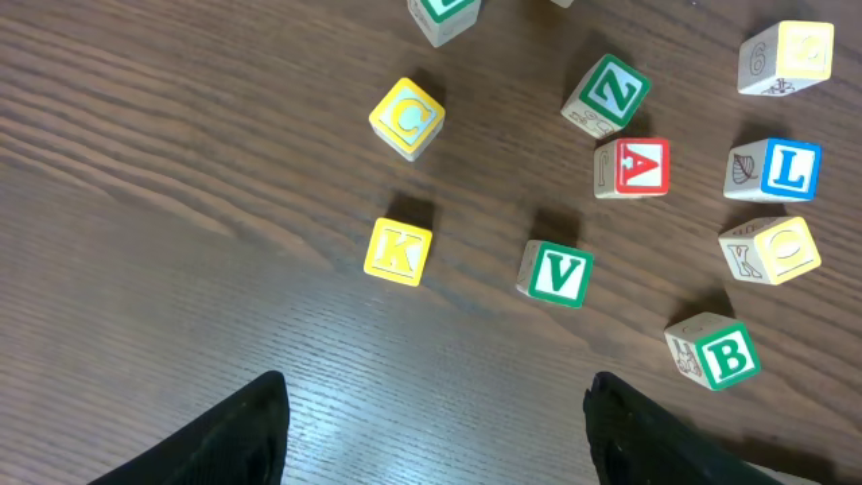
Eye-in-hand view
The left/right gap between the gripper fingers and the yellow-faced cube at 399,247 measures 0.018 m to the left.
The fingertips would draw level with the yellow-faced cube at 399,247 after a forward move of 0.133 m.
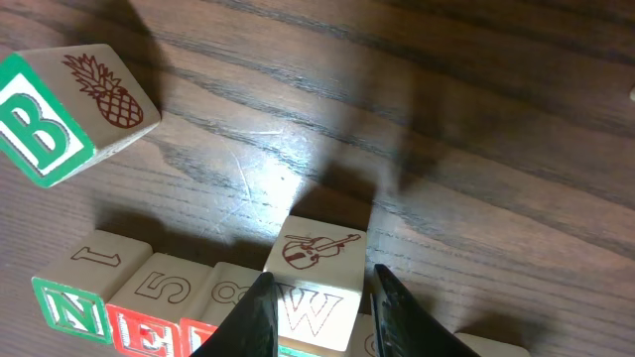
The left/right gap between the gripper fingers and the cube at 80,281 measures 0.088 m to the left.
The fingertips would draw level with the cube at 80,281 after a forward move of 0.020 m.
